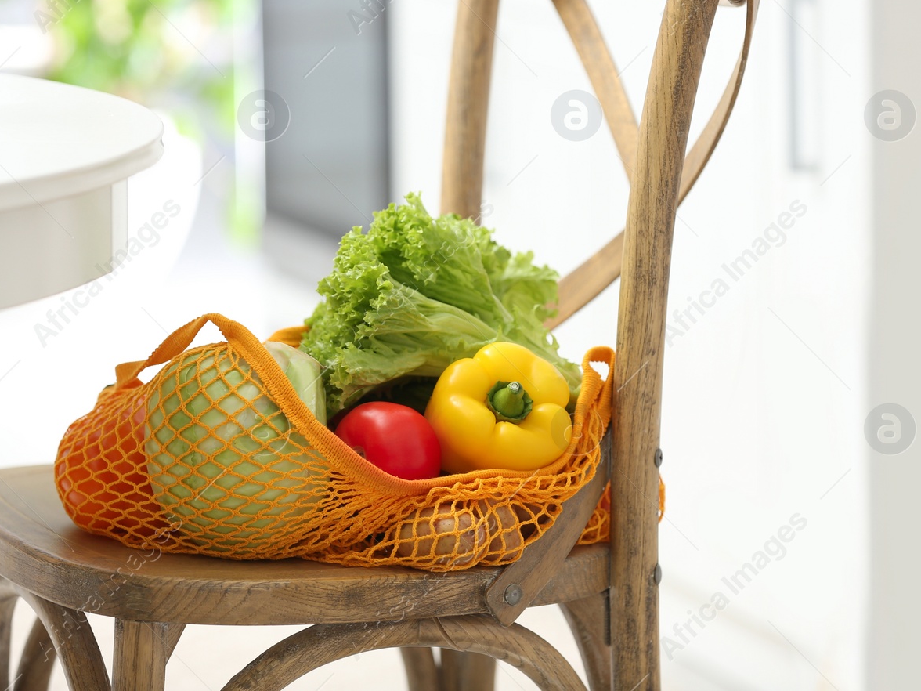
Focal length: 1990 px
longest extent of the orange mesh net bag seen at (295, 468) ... 0.34 m
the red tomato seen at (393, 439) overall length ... 0.07 m
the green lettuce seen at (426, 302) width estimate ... 0.17 m
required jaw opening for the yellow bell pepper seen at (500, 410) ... 0.09 m
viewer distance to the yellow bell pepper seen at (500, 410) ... 1.29 m
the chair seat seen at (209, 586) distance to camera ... 1.20 m
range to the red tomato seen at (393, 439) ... 1.27 m
